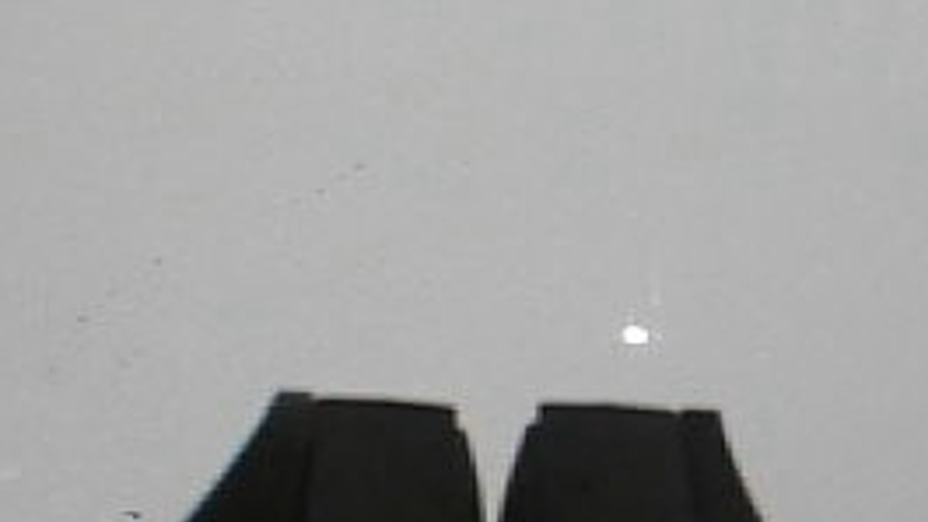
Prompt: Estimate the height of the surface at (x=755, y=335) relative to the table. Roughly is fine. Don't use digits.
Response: Zero centimetres.

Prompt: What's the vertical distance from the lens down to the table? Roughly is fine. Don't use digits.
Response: Twenty-four centimetres.

